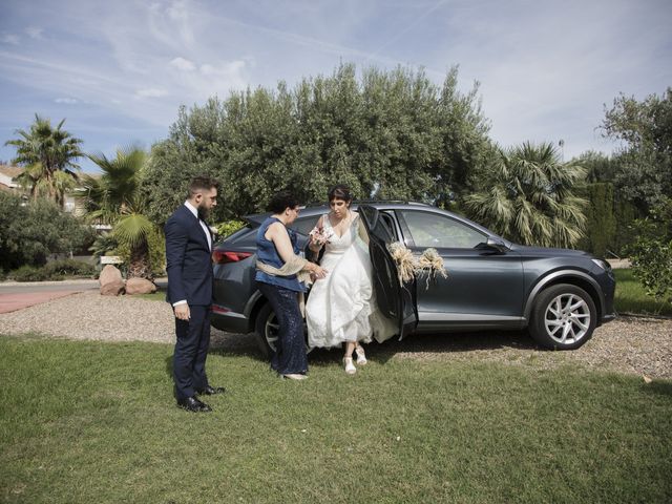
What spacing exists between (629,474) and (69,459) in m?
3.51

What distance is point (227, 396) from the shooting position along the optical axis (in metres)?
4.46

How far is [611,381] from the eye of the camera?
4.48 metres

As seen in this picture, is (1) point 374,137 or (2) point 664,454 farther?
(1) point 374,137

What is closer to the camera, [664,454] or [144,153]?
[664,454]

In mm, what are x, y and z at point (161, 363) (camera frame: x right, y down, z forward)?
(-1986, 1270, 5648)

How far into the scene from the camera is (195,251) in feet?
13.7

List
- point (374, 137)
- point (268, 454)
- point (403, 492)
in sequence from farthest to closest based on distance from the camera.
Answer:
point (374, 137), point (268, 454), point (403, 492)

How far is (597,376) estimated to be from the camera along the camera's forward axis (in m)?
4.61

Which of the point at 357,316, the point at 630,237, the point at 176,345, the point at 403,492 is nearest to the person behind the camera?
the point at 403,492

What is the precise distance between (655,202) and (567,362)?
19.1 metres

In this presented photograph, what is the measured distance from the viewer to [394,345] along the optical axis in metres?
6.18

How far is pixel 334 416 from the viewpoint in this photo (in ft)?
12.9

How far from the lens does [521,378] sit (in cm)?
461

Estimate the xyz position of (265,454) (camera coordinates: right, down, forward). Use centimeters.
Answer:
(-47, 135, 332)

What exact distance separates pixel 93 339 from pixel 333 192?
4.59 m

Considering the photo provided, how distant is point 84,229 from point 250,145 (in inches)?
670

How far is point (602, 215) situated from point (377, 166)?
1338 centimetres

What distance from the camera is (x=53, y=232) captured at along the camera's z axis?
22.6 metres

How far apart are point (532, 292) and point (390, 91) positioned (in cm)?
712

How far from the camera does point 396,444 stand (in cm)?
340

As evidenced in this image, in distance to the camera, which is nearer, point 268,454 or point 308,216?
point 268,454

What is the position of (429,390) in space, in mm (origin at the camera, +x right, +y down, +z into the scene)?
(837, 1229, 4426)
